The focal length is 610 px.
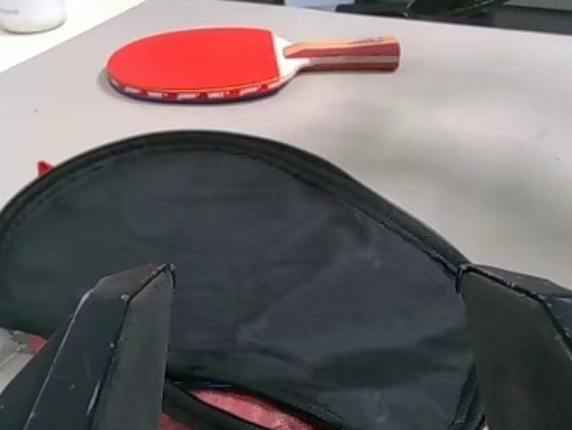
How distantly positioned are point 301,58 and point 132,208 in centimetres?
25.8

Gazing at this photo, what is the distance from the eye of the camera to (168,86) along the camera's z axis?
1.591 feet

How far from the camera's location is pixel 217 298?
27.6 cm

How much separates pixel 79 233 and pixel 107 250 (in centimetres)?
2.3

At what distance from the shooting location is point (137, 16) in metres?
0.688

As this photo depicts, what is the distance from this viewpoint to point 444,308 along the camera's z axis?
10.76 inches

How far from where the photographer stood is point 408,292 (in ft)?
0.915

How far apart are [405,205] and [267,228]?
0.089m

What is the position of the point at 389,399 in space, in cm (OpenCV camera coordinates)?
(3.9, 7.0, 23.1)

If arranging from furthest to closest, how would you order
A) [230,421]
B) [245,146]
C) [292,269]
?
[245,146]
[292,269]
[230,421]

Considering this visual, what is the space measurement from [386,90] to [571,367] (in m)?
0.450

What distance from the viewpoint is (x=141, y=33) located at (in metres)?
0.637

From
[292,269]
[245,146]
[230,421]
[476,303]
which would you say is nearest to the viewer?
[476,303]

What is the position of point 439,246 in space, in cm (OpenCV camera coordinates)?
(7.3, 1.5, 29.8)

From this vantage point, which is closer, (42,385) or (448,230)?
(42,385)

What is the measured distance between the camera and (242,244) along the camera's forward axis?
1.017 ft

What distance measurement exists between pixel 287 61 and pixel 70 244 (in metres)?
0.288

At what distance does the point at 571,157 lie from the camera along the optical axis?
0.404m

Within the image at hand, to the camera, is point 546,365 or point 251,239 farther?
point 251,239

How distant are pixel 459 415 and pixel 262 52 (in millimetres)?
397

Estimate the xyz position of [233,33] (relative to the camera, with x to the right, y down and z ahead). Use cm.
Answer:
(-5.1, -17.3, 59.1)

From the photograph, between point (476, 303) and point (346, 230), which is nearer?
point (476, 303)

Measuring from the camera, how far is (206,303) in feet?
0.896
